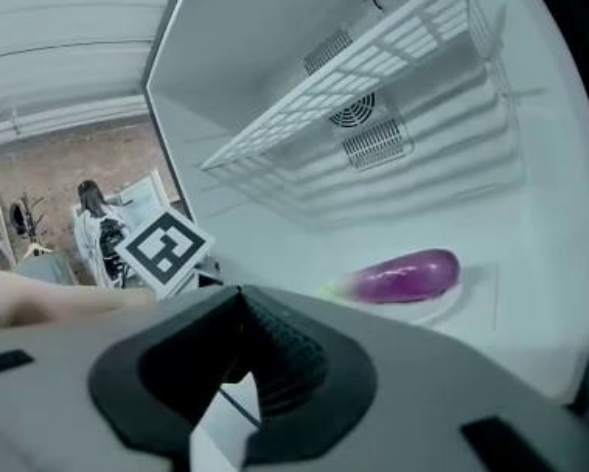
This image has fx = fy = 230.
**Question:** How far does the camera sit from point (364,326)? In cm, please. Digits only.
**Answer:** 8.4

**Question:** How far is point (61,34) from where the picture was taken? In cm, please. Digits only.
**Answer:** 87.8

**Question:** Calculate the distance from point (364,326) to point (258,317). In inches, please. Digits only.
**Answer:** 1.6

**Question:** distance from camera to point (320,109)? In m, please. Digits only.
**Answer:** 0.257

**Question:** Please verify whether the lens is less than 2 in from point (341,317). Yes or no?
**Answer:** no

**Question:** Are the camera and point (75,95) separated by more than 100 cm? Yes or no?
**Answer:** yes

